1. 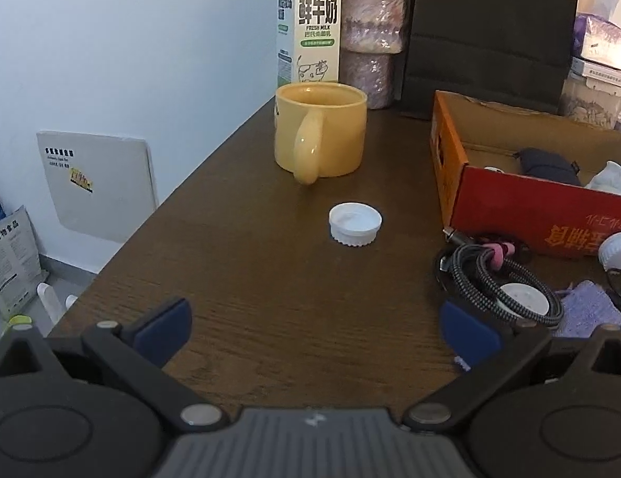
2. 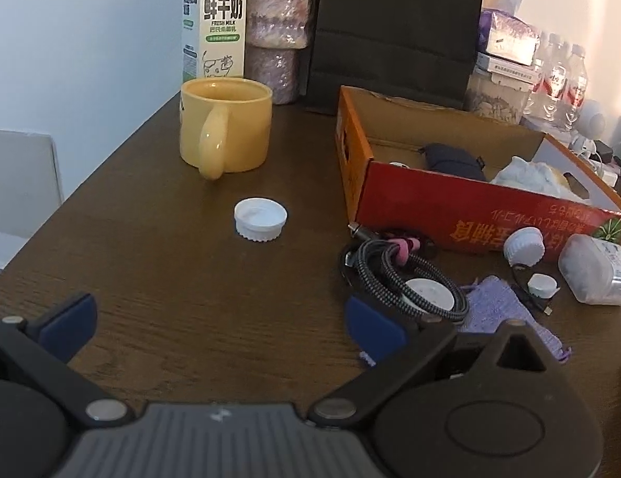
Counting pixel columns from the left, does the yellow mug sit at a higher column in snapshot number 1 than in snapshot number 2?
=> yes
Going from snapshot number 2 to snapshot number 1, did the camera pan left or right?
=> left
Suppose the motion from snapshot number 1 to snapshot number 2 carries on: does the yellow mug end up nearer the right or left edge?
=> left
